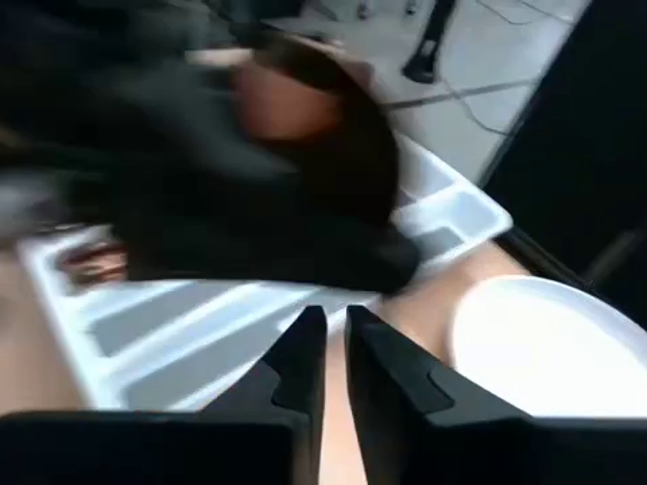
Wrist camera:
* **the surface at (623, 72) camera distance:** 119.7 centimetres
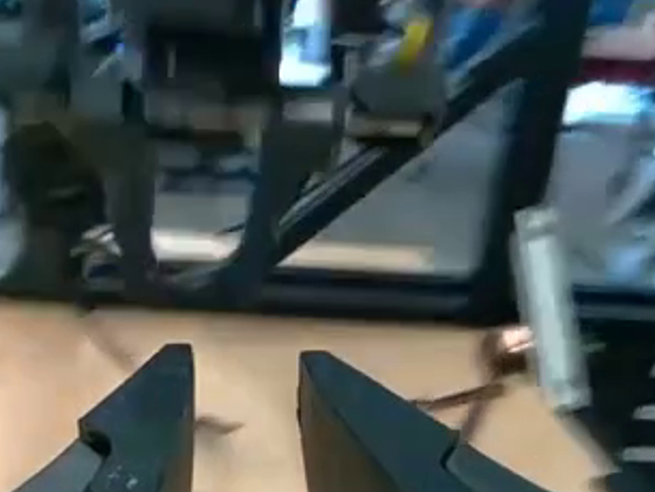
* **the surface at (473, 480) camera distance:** 6.8 centimetres
